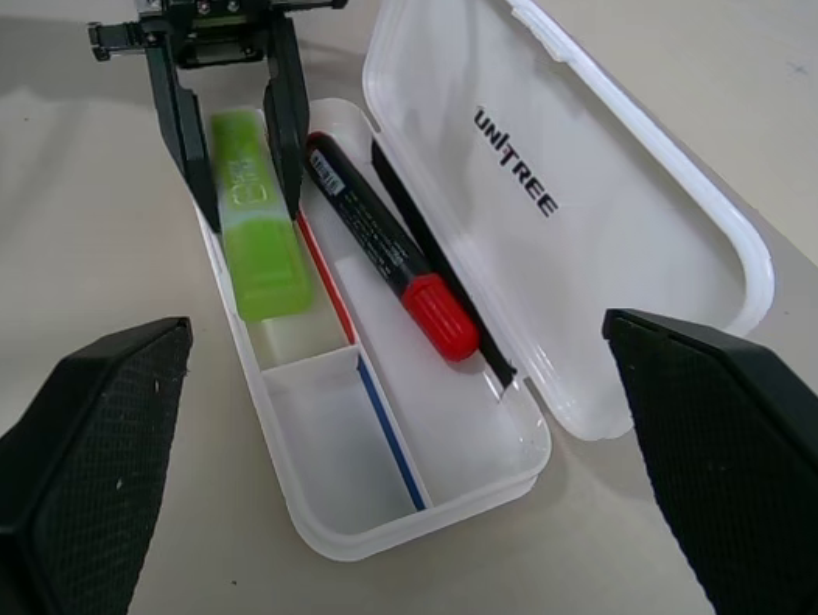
Input: is the green highlighter near (269,276) more than 0.05 m across
Output: No
Input: The red marker near (420,290): which way does the green highlighter near (269,276) have to move to get there, right or left?
Output: right
